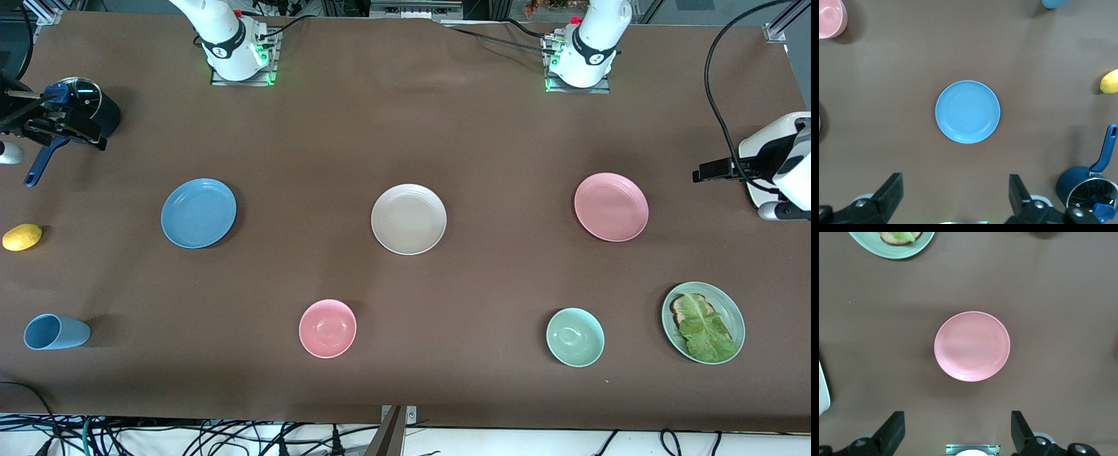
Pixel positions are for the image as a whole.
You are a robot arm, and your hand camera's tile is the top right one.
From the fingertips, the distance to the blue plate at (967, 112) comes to 41.9cm.
